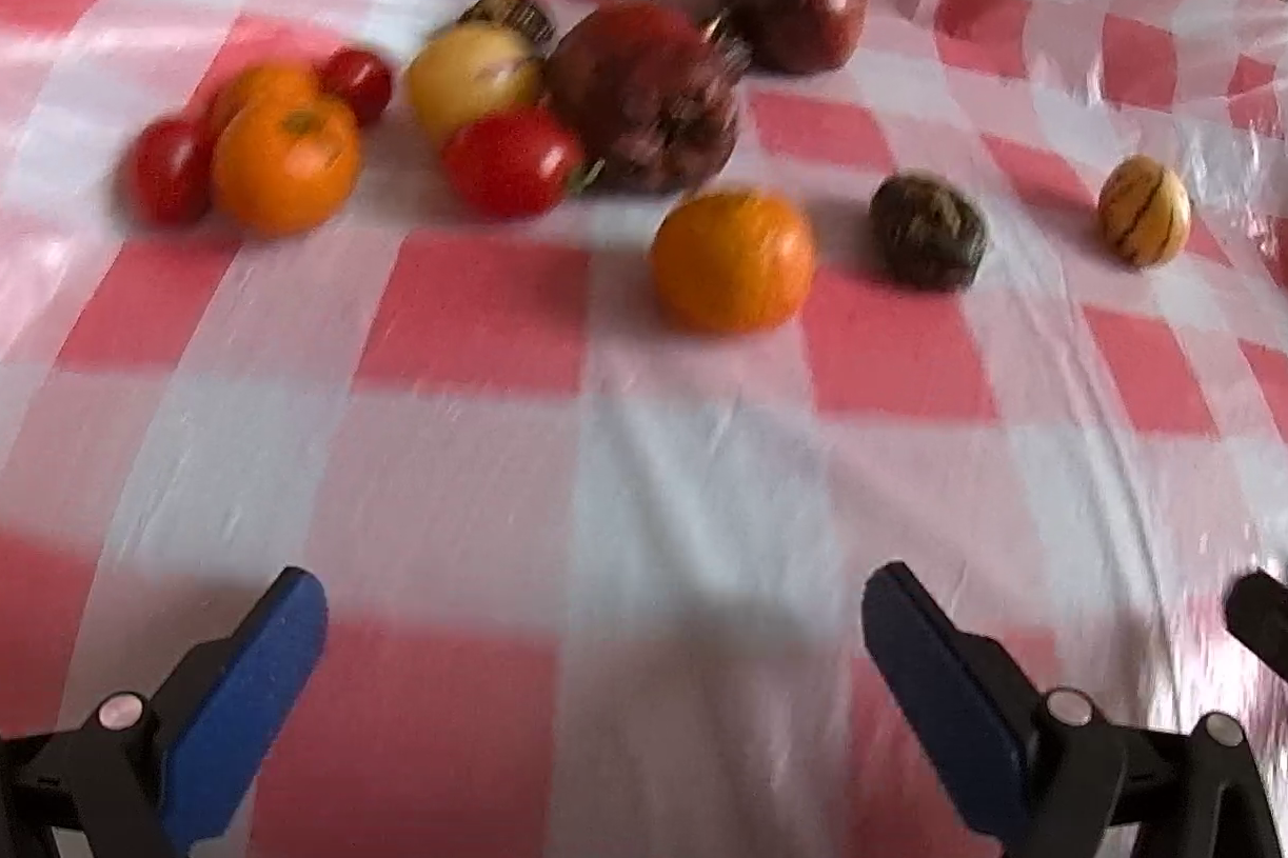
To shift the view from the red tomato at (508, 161) toward the smaller tomato at (169, 165), should the camera pan left or right? Answer: left
With pixel columns counted from the left edge, is the speckled yellow-orange fruit at (1128, 203)'s column minus the centre column negative or positive? Answer: positive
Would shifting the smaller tomato at (169, 165) a little to the right in the picture bring it closer to the speckled yellow-orange fruit at (1128, 203) there? Answer: yes
